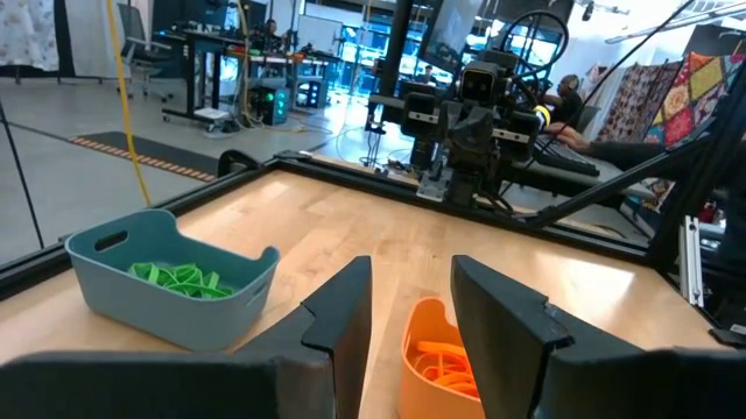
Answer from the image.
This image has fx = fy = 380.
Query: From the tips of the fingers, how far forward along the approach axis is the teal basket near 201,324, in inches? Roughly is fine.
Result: 5 inches.
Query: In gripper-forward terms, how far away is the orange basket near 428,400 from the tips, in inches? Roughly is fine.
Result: 4 inches.
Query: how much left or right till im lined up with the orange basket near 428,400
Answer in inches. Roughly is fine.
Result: Right: 1 inch.
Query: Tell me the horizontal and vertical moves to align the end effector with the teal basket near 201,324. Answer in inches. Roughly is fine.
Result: Left: 5 inches, then down: 4 inches.
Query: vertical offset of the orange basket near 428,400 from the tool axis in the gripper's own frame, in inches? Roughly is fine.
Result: Down: 6 inches.
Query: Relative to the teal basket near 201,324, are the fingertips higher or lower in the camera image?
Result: The fingertips are higher in the camera image.
